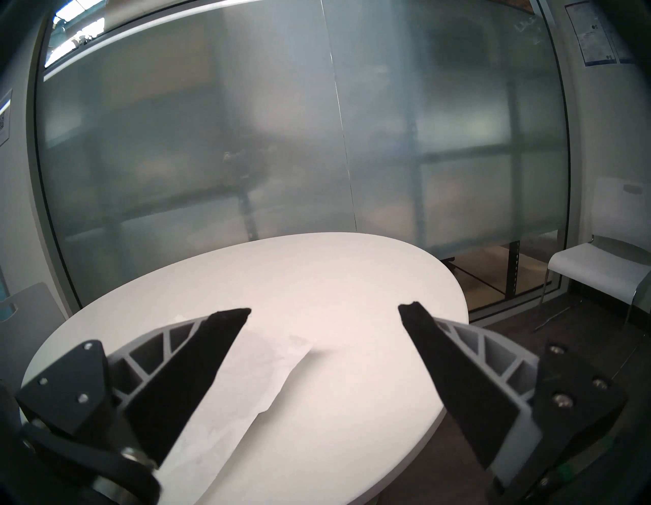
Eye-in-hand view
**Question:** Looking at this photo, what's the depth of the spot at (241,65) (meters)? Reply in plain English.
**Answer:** 0.852 m, roughly.

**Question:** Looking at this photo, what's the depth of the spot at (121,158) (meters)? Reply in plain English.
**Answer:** 0.882 m, roughly.

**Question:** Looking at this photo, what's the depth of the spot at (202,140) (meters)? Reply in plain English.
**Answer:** 0.913 m, roughly.

